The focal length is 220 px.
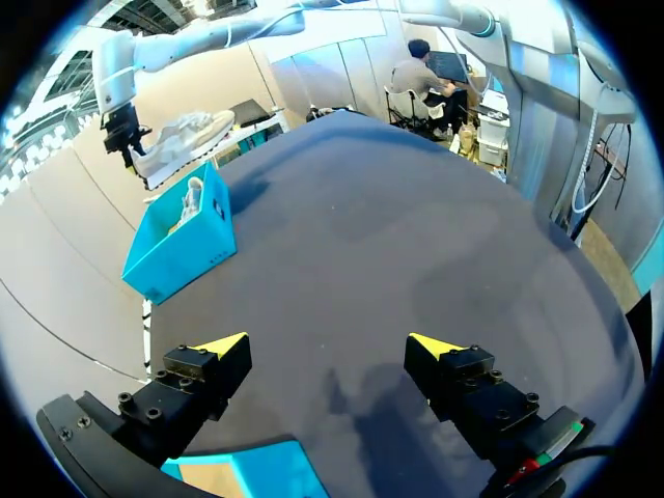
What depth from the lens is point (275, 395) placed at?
0.272 m

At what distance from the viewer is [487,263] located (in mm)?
303

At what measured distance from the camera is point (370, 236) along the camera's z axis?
0.406 metres

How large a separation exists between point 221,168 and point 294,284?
81.3 centimetres

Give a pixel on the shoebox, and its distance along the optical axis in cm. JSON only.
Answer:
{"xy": [192, 249], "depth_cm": 41.9}

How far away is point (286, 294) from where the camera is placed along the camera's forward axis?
37.8 centimetres

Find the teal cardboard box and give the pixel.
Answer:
(260, 472)

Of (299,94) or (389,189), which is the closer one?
(389,189)

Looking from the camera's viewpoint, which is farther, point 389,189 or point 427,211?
point 389,189

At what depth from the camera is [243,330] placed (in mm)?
354

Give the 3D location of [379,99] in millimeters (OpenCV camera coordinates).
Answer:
(527, -1656, 1872)

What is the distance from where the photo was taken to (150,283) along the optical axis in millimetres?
408

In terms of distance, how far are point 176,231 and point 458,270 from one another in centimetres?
53.2

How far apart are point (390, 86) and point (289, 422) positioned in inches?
101.47

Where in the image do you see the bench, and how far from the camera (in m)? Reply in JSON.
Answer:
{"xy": [415, 209], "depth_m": 0.416}

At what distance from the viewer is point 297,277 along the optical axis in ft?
1.292

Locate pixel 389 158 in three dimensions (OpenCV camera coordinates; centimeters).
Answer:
(16.6, -26.7, 55.4)

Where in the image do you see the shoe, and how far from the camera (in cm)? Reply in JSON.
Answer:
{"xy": [192, 132], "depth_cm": 37.1}

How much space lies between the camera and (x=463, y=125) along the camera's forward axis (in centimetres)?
163.3

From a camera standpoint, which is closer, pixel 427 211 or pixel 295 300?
pixel 295 300

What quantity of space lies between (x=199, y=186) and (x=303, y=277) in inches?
19.15
